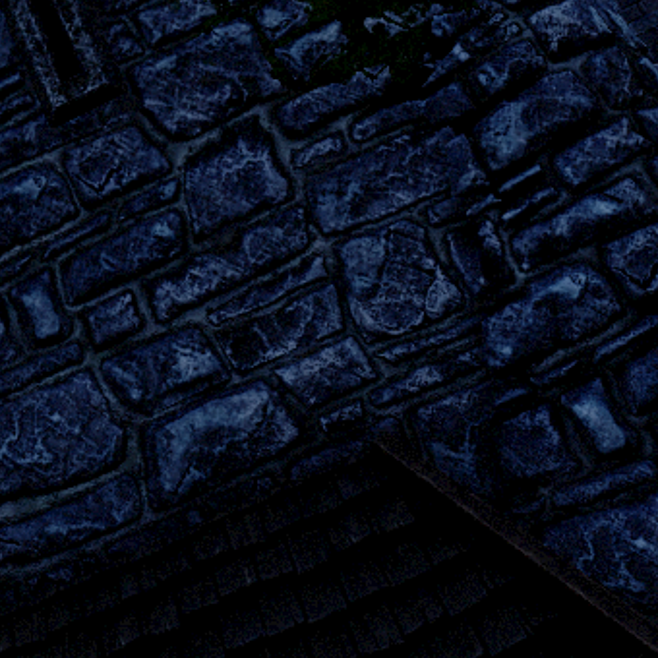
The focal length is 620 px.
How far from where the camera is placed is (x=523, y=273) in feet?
15.0

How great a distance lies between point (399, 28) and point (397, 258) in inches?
71.2

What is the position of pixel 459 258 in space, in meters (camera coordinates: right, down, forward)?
(0.92, -0.54, 4.69)

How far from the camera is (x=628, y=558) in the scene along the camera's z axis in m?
4.38

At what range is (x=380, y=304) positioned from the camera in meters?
4.68

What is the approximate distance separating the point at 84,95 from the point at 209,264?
5.58 ft

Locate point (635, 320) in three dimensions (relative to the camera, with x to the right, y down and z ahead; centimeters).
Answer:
(194, -11, 444)

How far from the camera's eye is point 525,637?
12.7ft

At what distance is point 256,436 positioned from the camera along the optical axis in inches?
184

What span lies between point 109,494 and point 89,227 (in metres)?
2.00

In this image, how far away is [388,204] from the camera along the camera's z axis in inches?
184

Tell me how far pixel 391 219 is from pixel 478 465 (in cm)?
180

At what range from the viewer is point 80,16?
446 centimetres

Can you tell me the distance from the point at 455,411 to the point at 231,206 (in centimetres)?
218

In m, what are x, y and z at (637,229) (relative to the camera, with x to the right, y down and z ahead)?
(2.03, -0.71, 4.49)

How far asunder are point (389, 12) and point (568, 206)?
1.97 meters

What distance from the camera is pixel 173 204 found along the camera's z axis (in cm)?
461

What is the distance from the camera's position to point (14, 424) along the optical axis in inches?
182
